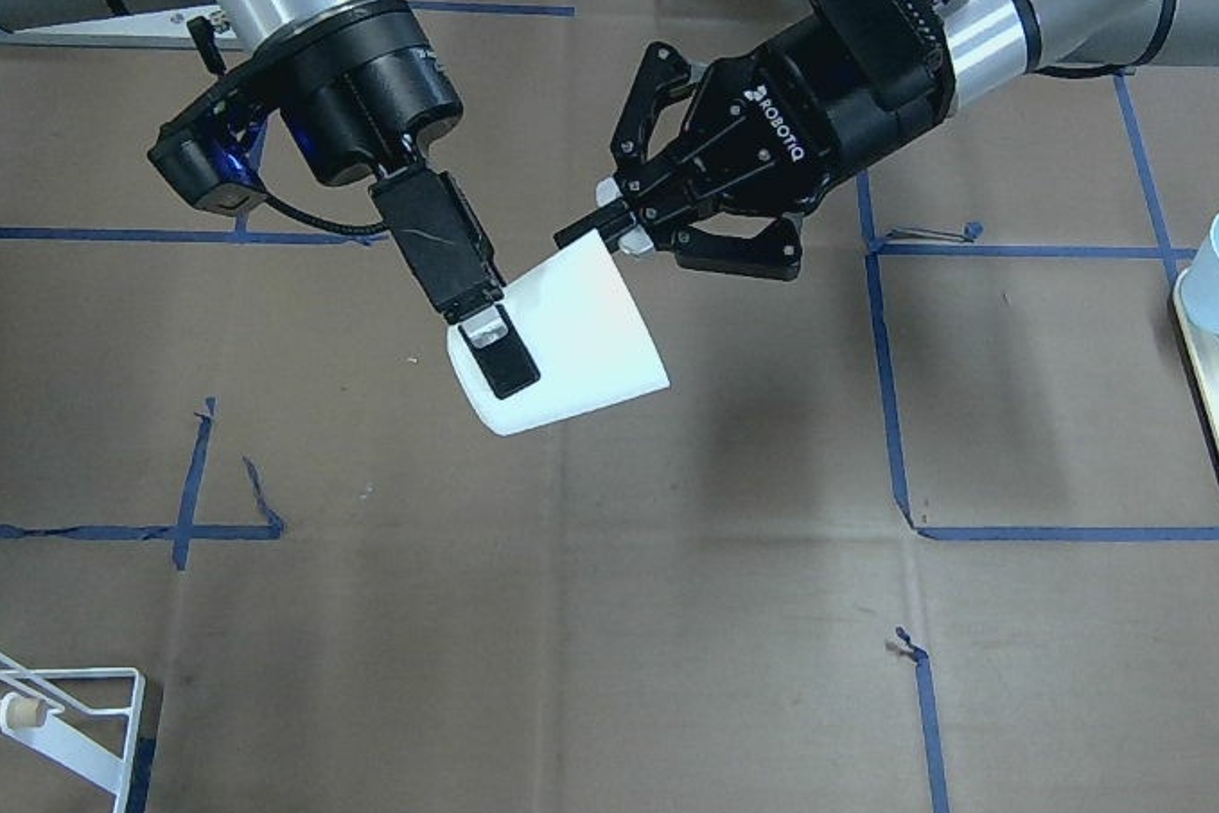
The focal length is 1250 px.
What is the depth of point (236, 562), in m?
0.83
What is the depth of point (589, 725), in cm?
79.1
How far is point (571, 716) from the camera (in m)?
0.79
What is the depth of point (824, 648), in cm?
82.6
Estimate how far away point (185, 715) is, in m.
0.78
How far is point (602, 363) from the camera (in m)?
0.56
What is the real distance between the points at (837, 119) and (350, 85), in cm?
21.2
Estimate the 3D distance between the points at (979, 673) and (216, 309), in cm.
60.2
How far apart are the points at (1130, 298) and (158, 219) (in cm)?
75.3
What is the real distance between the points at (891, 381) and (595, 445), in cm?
22.6
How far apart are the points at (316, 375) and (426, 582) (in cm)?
18.0
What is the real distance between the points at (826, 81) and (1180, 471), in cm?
50.6
